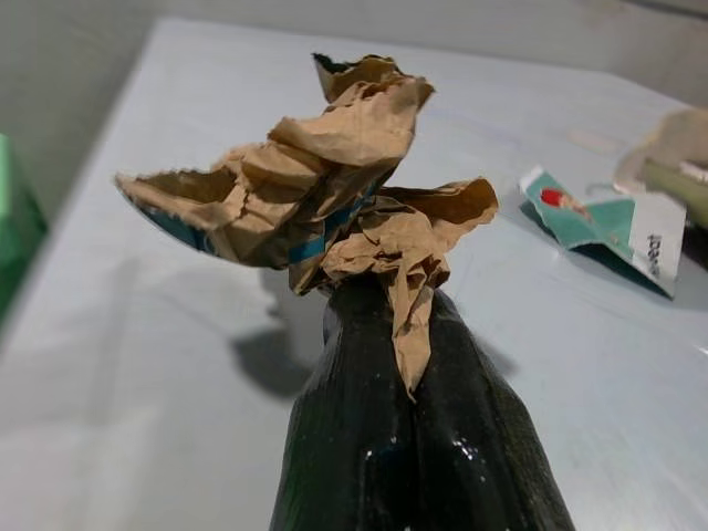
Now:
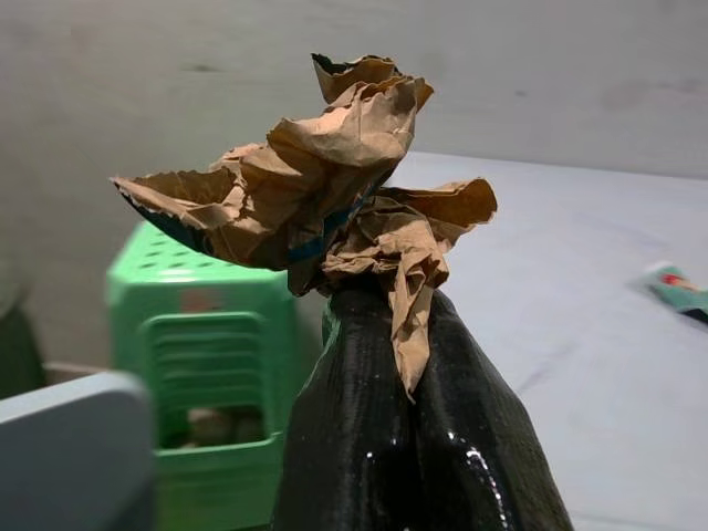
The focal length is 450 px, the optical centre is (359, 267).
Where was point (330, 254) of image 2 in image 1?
moved
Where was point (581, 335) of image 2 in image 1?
hidden
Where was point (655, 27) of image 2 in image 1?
out of view
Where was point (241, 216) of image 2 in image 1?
moved
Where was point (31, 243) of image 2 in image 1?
out of view
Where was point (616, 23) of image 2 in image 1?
out of view
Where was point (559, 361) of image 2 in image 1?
hidden
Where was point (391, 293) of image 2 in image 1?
on the gripper
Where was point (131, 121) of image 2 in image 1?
out of view
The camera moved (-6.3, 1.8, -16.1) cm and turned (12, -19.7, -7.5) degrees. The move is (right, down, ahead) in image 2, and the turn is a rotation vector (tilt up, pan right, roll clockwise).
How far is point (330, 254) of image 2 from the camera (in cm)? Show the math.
Same point in image 1: it moved, so can't triangulate
Depth by eye ≈ 10.0 cm
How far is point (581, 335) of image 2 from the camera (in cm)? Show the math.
Same point in image 1: hidden, so can't triangulate
Depth by eye ≈ 28.7 cm
